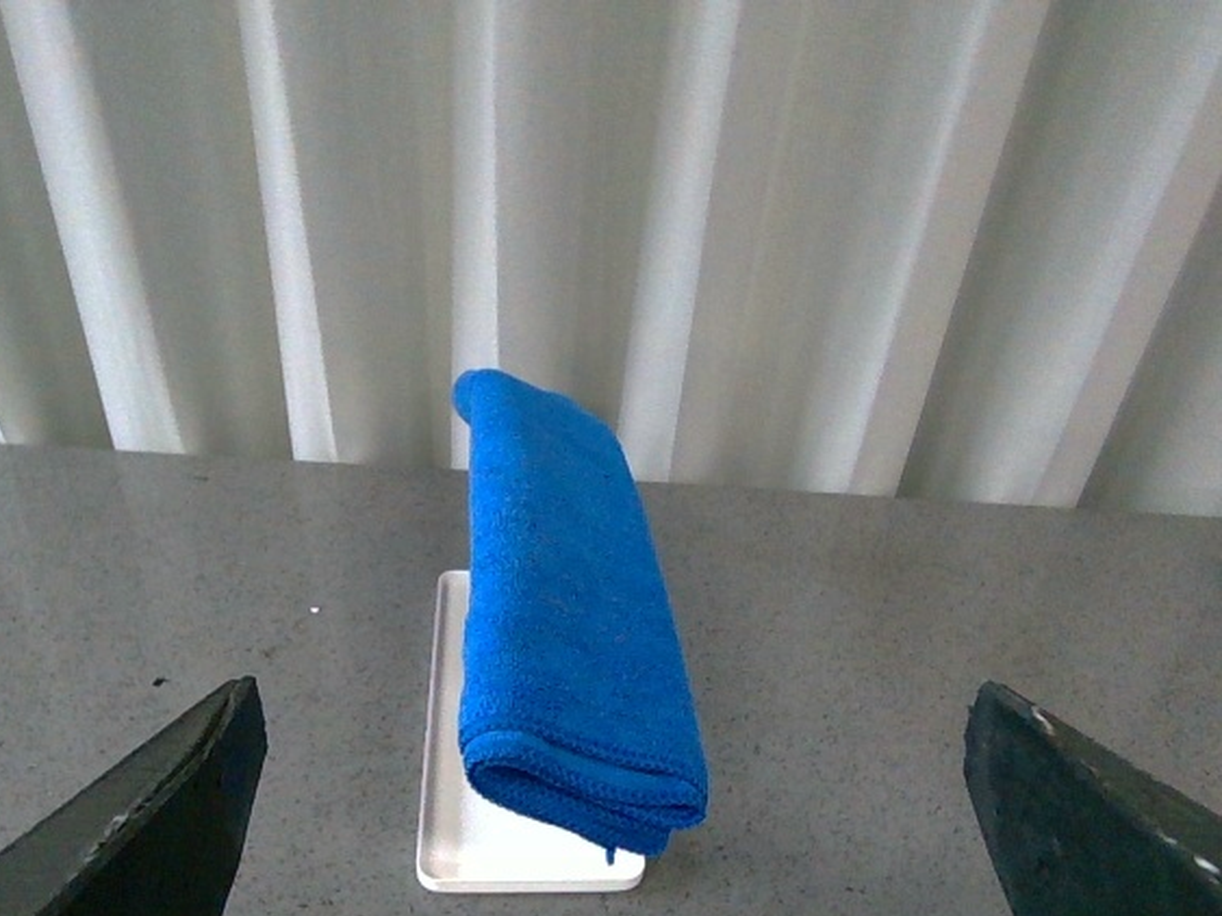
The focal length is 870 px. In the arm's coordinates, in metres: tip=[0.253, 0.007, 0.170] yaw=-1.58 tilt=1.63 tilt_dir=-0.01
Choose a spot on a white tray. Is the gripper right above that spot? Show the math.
White tray: pixel (482, 834)
Where the gripper would land: below the picture
Error right in the picture ≈ -0.022 m
Error up in the picture ≈ 0.229 m
Picture right, in the arm's axes = (cos(yaw), sin(yaw)) = (cos(-1.58), sin(-1.58)) = (-0.009, -1.000)
Picture up, in the arm's axes = (-sin(yaw), cos(yaw)) = (1.000, -0.009)
Move = error right * picture right + error up * picture up = -0.022 * (-0.009, -1.000) + 0.229 * (1.000, -0.009) = (0.229, 0.020) m
Goal = tip + move = (0.253, 0.007) + (0.229, 0.020) = (0.482, 0.027) m
Distance to move = sqrt(0.229^2 + 0.020^2) = 0.230 m
Lined up (within 0.02 m)? 0.230 >= 0.02, so no
